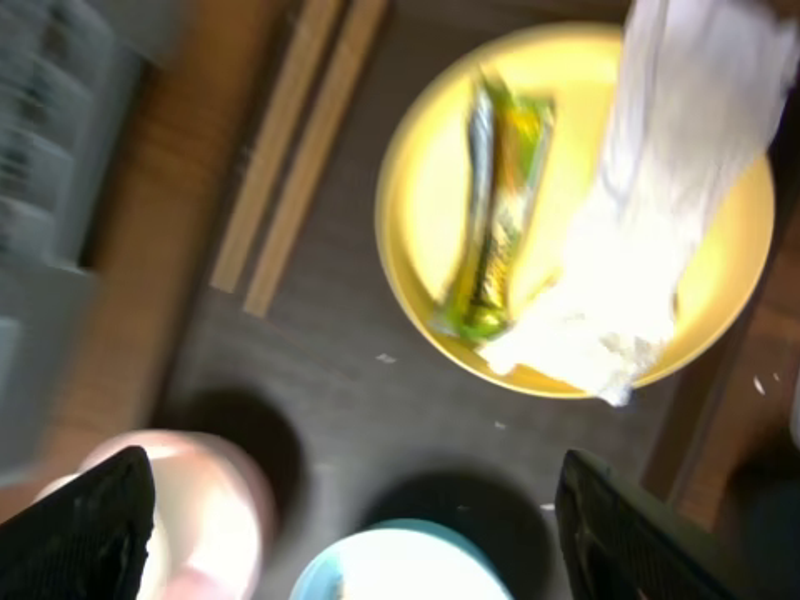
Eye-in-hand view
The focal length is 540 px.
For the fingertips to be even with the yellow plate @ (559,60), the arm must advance 230 millimetres.
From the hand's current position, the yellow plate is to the right.
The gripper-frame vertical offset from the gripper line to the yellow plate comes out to 67 millimetres up.
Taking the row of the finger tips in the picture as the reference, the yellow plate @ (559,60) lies above it.
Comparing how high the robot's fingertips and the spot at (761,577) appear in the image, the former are higher.
